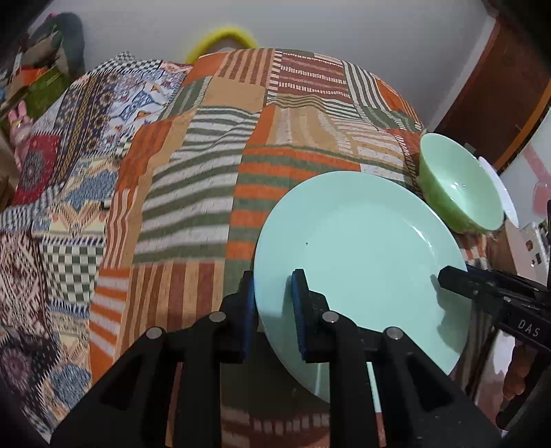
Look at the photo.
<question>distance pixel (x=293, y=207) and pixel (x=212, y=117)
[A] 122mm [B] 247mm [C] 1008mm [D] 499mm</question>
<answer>[B] 247mm</answer>
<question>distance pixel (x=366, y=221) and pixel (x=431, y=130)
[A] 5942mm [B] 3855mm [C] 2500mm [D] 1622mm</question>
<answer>[C] 2500mm</answer>
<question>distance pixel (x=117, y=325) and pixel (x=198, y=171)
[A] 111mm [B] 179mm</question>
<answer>[B] 179mm</answer>
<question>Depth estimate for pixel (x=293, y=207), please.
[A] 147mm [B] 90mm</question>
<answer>[A] 147mm</answer>
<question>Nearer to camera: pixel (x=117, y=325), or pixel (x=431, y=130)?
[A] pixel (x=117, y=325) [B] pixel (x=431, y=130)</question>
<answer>[A] pixel (x=117, y=325)</answer>
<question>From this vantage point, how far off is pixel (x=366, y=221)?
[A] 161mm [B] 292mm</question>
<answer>[A] 161mm</answer>
